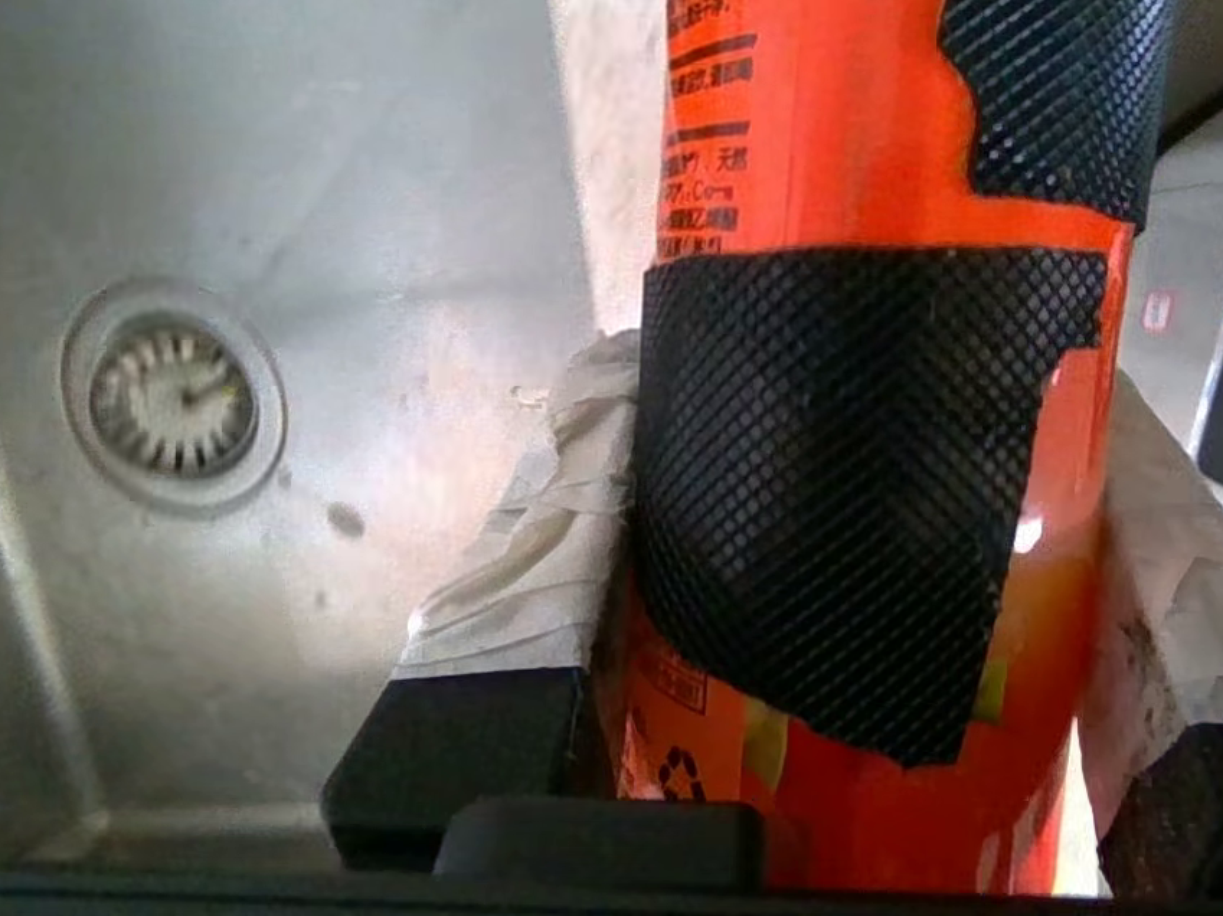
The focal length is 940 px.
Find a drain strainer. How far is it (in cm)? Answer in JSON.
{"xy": [172, 395], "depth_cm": 45.3}
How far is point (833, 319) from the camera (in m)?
0.092
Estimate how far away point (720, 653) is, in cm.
10.2
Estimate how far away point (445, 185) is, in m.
0.429
